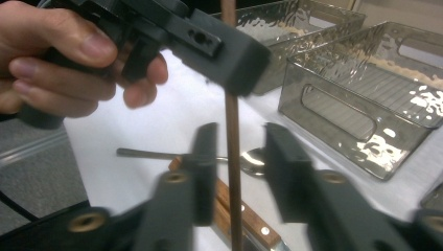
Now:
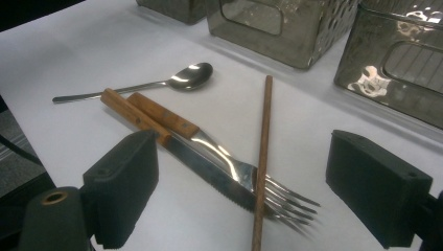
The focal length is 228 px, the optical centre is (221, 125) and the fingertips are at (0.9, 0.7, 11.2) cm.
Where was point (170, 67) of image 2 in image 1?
[241, 141]
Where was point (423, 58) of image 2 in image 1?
out of view
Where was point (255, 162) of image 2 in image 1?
out of view
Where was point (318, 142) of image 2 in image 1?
out of view
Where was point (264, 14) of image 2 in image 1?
[350, 116]
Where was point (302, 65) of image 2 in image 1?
[382, 175]
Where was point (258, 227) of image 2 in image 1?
out of view
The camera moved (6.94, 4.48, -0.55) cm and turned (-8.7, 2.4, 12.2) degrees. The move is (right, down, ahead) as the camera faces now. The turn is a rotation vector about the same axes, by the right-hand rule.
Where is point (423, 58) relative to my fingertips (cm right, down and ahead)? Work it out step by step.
Same point in image 1: out of view, so can't triangulate
Depth ≈ 22.0 cm
Right of the camera ≈ 19.7 cm
Down from the camera ≈ -6.6 cm
From the fingertips = (right, down, depth) - fingertips = (19.7, -6.6, 22.0) - (0.9, 0.7, 11.2) = (18.8, -7.3, 10.8) cm
Would the fingertips close on that exact spot? no
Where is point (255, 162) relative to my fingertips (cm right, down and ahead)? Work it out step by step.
Same point in image 1: out of view, so can't triangulate
Depth ≈ 18.4 cm
Right of the camera = (x - centre x) * depth / focal length = (255 - 221) * 18.4 / 228 = 2.7 cm
Down from the camera = (y - centre y) * depth / focal length = (162 - 125) * 18.4 / 228 = 3.0 cm
From the fingertips = (right, down, depth) - fingertips = (2.7, 3.0, 18.4) - (0.9, 0.7, 11.2) = (1.8, 2.3, 7.2) cm
Would the fingertips close on that exact spot? no
